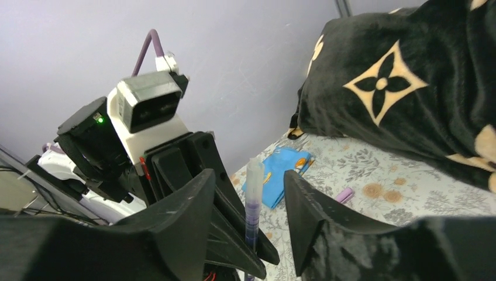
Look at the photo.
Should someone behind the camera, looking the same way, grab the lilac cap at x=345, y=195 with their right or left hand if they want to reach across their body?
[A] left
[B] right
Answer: A
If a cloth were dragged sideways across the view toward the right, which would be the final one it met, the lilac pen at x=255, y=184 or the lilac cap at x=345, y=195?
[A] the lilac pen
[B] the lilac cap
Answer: B
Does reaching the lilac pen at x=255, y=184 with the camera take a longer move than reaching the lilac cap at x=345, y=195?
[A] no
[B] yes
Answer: A
